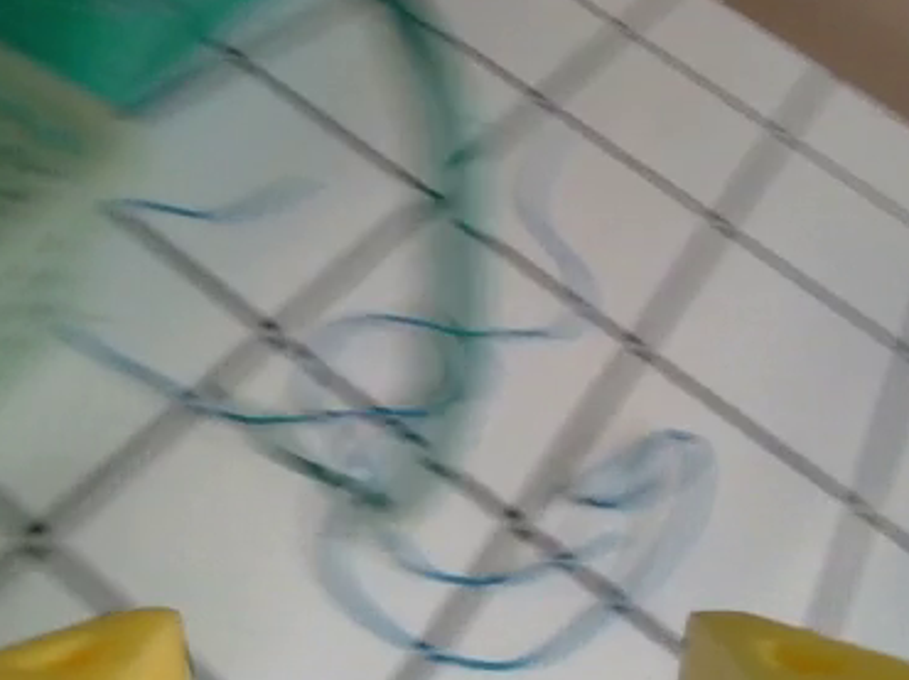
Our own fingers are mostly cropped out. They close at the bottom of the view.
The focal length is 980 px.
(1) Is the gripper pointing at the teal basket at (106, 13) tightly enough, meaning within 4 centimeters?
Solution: No
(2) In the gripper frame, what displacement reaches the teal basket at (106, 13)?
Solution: 8.1 centimeters left, 2.9 centimeters up, 18.0 centimeters forward
